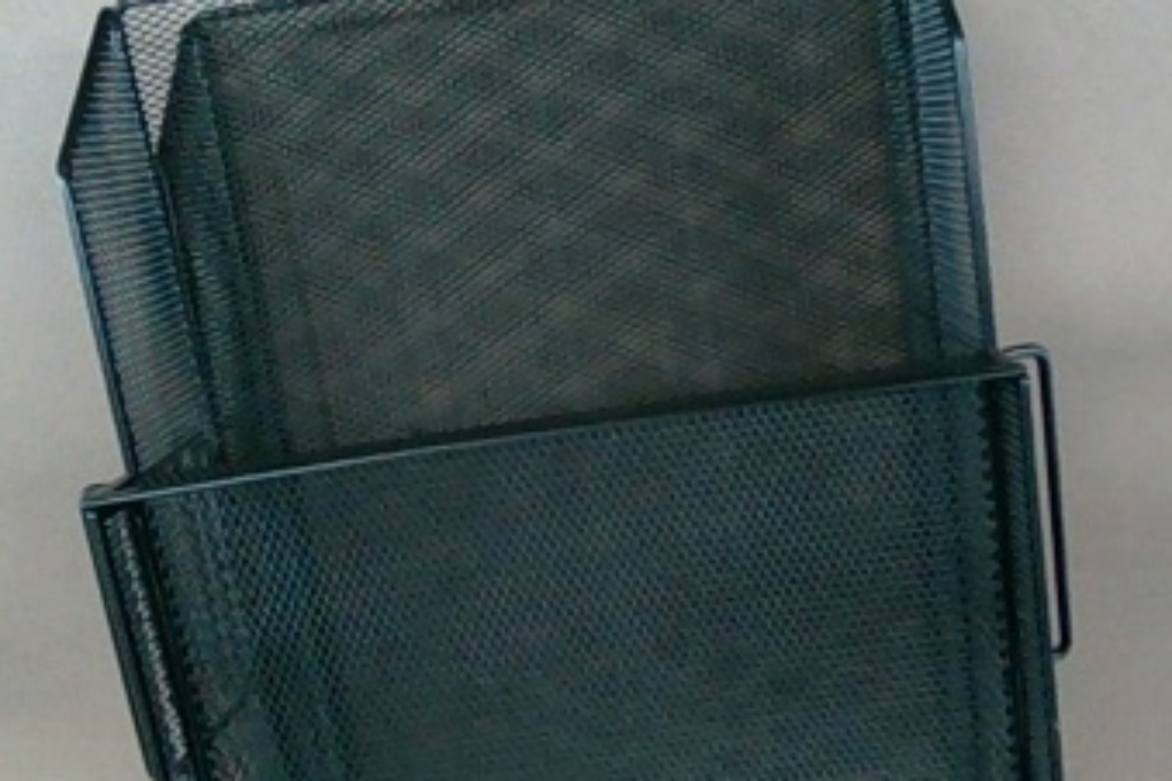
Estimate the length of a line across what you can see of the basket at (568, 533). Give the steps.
Actual span ≈ 25.1 cm
Edges: (106, 589), (1033, 453)
Apparent span = √((1033 − 106)² + (589 − 453)²) = 937 px
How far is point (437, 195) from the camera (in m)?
0.480
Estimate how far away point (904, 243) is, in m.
0.481
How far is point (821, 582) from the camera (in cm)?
50.4
